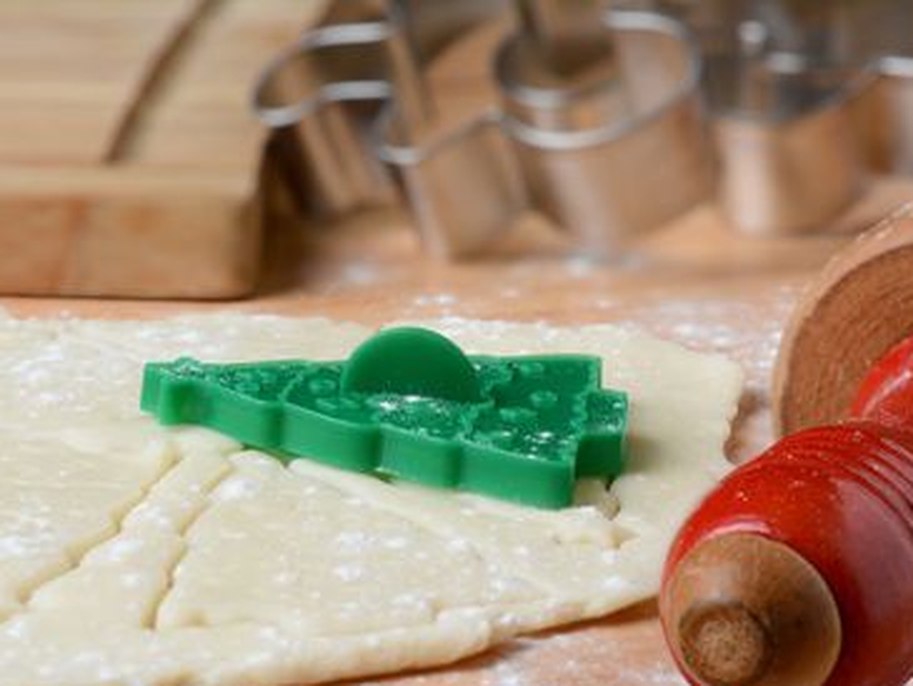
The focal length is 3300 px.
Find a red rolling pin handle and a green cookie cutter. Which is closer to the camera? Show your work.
Red rolling pin handle: pixel (866, 532), depth ≈ 40.3 cm
Green cookie cutter: pixel (411, 414), depth ≈ 52.3 cm
Compare the depths: 40.3 < 52.3
Closer to the camera: red rolling pin handle
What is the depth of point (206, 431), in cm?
53.5
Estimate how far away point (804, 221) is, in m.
0.648
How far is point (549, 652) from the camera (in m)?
0.487
